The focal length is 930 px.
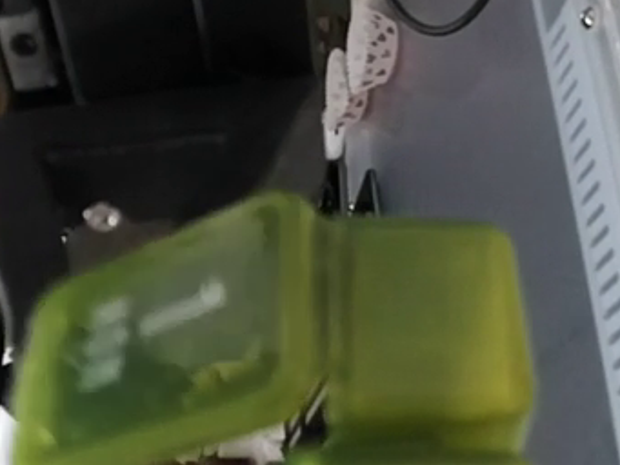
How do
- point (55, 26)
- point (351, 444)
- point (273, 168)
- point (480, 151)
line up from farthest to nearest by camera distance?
point (480, 151) > point (55, 26) > point (273, 168) > point (351, 444)

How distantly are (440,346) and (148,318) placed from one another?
3.8 centimetres

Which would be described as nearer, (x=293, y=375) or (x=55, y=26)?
(x=293, y=375)

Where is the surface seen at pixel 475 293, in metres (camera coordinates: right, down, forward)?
(0.016, 0.006, 0.090)

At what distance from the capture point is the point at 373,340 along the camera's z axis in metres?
0.089

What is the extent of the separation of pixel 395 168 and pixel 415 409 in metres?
0.634

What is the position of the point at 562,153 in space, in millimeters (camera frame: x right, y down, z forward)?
(117, -36, 419)

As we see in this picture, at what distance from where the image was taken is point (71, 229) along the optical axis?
16.8 cm

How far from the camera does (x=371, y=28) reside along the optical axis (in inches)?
28.15

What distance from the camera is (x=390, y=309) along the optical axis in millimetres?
90

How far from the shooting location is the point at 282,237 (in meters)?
0.096

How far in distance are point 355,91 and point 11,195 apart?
24.36 inches

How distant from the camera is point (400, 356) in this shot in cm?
8.7

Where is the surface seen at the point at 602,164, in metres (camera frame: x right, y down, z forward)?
(0.124, -0.028, 0.379)

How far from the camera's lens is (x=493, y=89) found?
51.2 cm

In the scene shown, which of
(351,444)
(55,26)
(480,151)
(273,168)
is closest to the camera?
(351,444)

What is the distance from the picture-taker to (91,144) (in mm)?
160

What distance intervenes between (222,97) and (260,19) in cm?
1.6

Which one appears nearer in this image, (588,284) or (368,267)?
(368,267)

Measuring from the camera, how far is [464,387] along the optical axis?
8.4cm

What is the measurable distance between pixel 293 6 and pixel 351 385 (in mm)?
91

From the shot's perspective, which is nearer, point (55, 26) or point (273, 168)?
point (273, 168)
